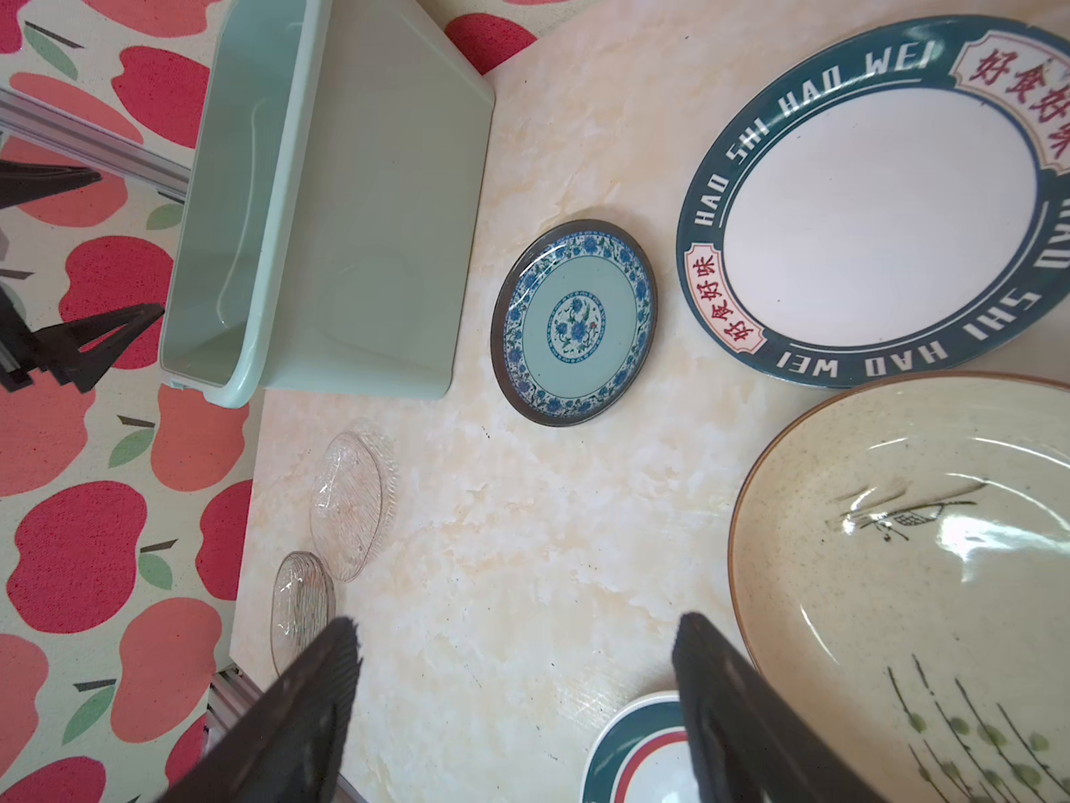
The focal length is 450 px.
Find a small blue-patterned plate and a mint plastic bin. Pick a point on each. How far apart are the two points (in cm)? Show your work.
Small blue-patterned plate: at (572, 330), depth ≈ 35.6 cm
Mint plastic bin: at (344, 129), depth ≈ 32.5 cm
Gap across the image ≈ 21.5 cm
Depth gap = 35.6 - 32.5 = 3.1 cm
Straight-line distance = √(gap across the image² + depth gap²) = √(21.5² + 3.1²) = 21.7 cm
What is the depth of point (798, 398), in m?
0.256
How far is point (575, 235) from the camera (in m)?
0.355
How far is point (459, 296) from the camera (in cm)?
44.3
